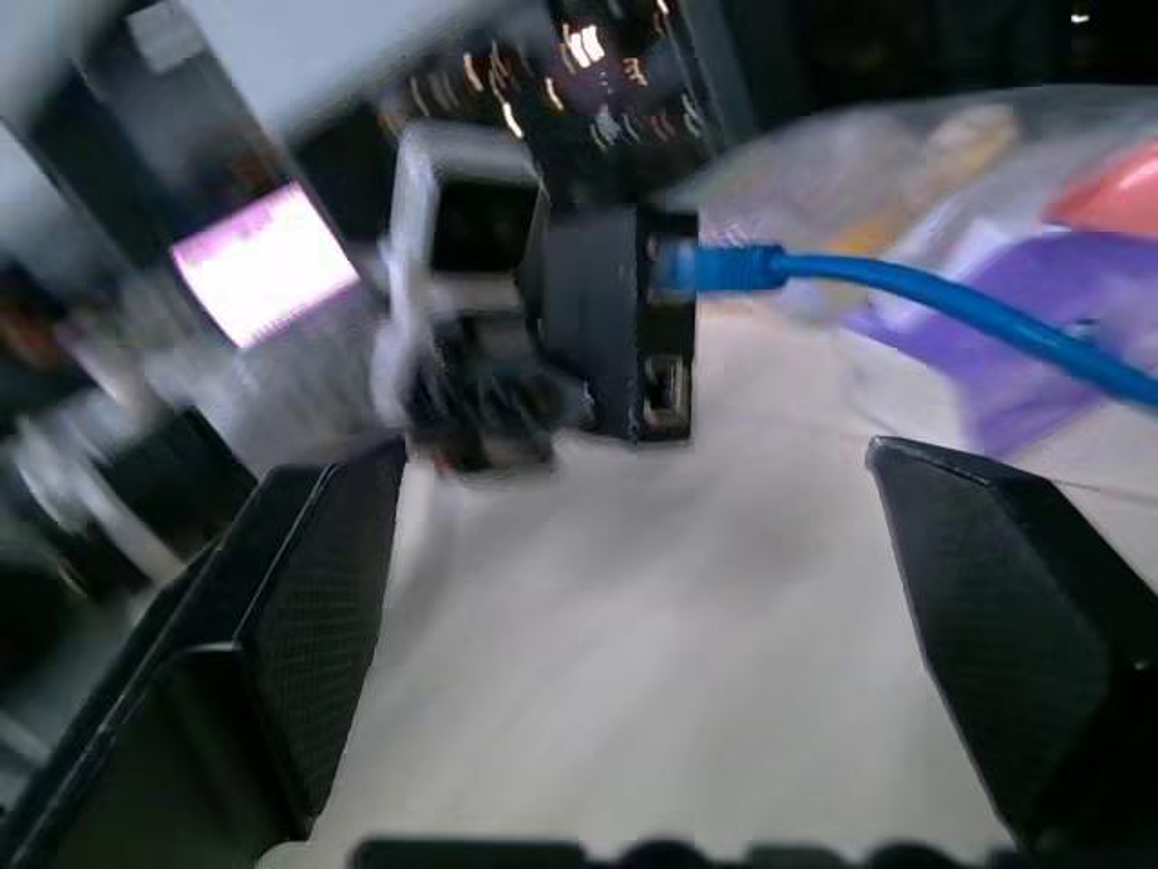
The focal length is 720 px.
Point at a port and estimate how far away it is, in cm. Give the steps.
Position in the image: (664, 372)
Edges: (667, 355), (667, 428)
Span in pixels = 428 - 355 = 73 px
Real span: about 1.9 cm
Depth = focal length * real span / span in pixels = 720 * 1.9 / 73 = 18.7 cm
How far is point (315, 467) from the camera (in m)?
0.078
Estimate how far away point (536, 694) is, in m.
0.342
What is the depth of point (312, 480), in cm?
7.6
